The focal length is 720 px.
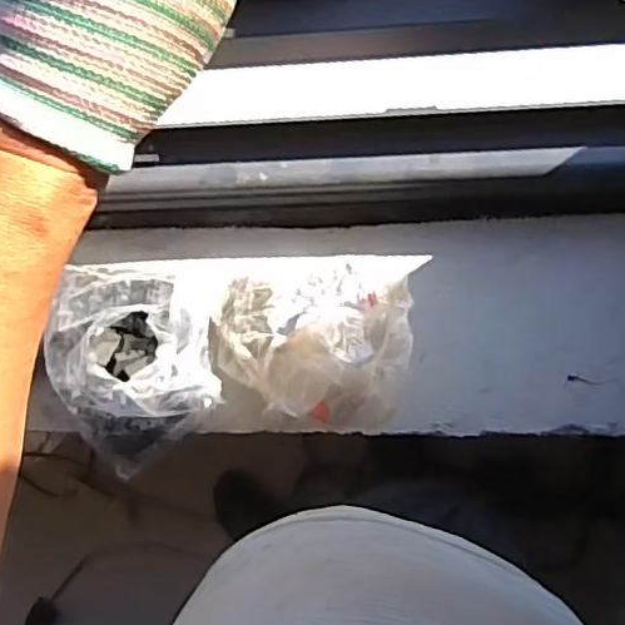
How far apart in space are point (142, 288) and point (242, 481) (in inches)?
33.43

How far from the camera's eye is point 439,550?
1.581ft

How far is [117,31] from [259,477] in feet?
4.143

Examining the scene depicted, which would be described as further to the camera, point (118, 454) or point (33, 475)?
point (33, 475)

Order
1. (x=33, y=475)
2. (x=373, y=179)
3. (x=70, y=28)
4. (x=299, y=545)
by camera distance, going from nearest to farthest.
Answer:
(x=70, y=28) → (x=299, y=545) → (x=373, y=179) → (x=33, y=475)

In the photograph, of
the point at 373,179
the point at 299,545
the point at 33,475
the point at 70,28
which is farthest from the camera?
the point at 33,475

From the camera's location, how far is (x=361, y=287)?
0.607 meters

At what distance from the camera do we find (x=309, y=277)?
0.640 meters

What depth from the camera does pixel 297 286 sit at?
64.1 centimetres

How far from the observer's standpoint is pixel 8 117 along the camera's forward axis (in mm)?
219

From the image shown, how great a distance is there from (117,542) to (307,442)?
48.3 cm

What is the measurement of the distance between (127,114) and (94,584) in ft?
4.818

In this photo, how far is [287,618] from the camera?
35.8cm

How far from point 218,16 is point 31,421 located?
57.7 cm

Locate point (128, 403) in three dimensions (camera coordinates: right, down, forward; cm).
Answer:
(-16.1, 8.0, 61.3)

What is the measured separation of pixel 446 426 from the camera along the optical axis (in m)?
0.677

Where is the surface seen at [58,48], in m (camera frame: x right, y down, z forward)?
(-0.074, -0.076, 0.213)

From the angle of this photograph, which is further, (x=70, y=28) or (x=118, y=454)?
(x=118, y=454)

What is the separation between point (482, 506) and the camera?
4.520 feet

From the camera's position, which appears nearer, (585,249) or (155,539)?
(585,249)

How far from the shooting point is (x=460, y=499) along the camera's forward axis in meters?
1.382

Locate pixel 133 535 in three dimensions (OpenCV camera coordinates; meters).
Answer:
(-0.385, 0.479, 1.480)

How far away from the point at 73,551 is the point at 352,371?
112.3cm
